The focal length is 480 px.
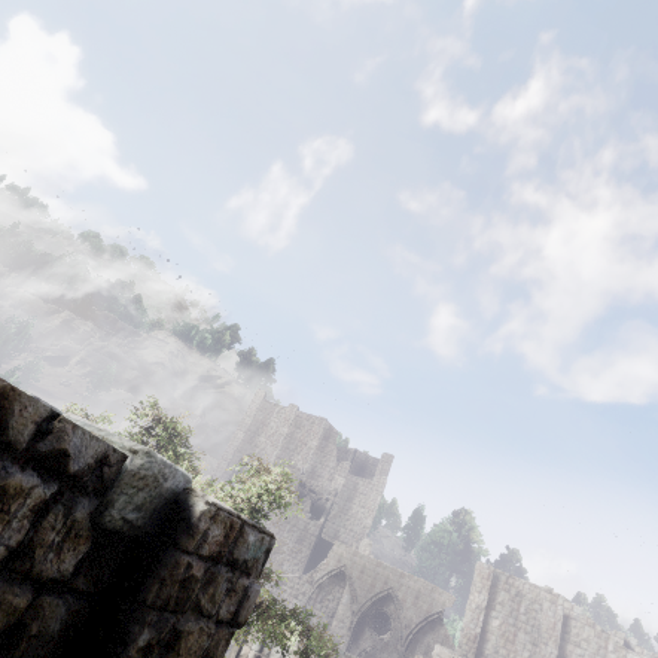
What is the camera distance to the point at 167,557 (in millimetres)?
3391

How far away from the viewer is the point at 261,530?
4.26 m

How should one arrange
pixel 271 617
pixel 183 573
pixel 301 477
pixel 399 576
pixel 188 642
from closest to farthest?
pixel 183 573
pixel 188 642
pixel 271 617
pixel 399 576
pixel 301 477

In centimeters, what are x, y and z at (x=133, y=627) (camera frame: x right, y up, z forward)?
(-116, -178, 322)

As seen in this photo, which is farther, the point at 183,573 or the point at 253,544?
the point at 253,544

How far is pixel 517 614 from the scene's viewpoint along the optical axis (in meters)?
35.8

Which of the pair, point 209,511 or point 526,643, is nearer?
point 209,511

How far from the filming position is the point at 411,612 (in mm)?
38022

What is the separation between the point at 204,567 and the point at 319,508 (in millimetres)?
57170

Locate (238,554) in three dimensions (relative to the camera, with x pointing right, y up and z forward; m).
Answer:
(-0.67, -1.73, 4.01)

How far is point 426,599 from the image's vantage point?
3818cm

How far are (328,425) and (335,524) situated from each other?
11.9 meters

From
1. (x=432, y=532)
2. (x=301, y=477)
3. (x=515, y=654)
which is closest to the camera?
(x=515, y=654)

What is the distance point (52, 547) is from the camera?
2885 millimetres

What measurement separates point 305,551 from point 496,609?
66.8 feet

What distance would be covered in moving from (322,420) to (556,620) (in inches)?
1425

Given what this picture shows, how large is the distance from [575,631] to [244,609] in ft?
130

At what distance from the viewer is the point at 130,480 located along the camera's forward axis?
125 inches

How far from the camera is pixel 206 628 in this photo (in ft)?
12.6

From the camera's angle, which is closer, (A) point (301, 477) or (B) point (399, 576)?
(B) point (399, 576)

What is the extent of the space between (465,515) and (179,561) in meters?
83.1

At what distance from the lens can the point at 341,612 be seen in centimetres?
3926

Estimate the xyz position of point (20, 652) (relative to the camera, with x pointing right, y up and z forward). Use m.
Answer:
(-1.61, -1.68, 2.88)
